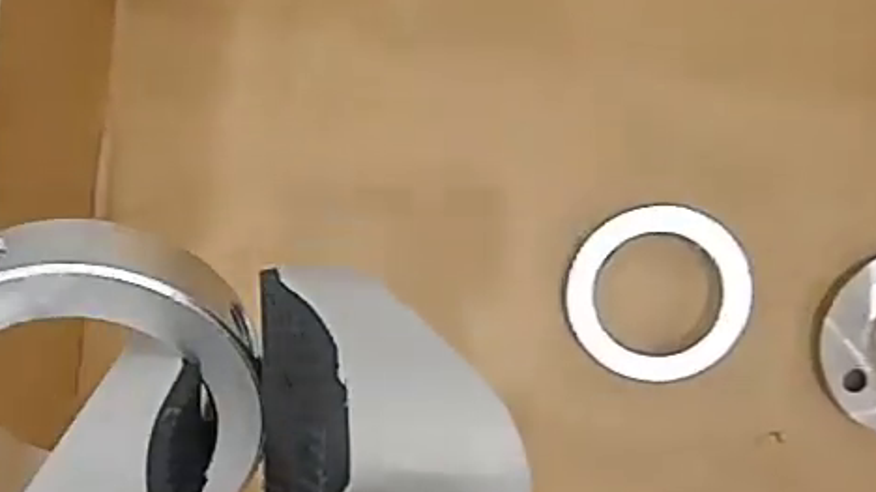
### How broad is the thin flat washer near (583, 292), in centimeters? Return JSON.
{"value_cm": 5.3}

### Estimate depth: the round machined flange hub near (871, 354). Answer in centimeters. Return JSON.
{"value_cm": 24.6}

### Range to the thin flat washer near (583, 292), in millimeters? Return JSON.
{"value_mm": 261}

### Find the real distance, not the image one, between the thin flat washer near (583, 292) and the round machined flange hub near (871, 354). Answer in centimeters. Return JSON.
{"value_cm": 8.2}

